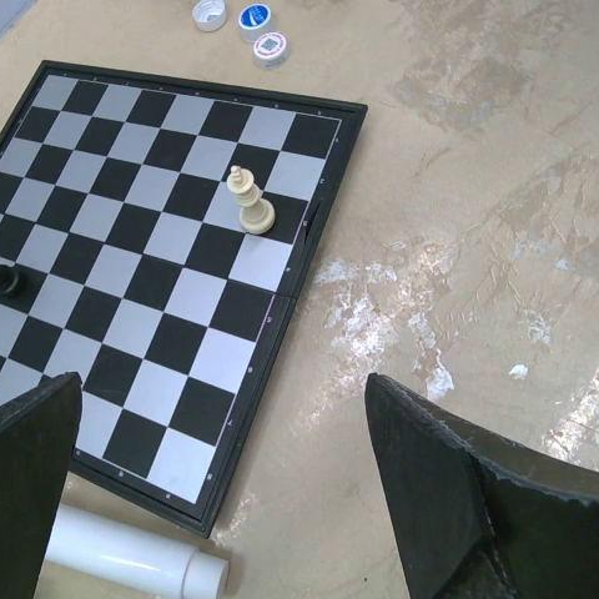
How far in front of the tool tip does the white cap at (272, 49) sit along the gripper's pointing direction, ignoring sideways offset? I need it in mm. 353 millimeters
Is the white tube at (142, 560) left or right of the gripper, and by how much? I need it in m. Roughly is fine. 0.05 meters to the left
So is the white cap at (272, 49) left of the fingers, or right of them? right
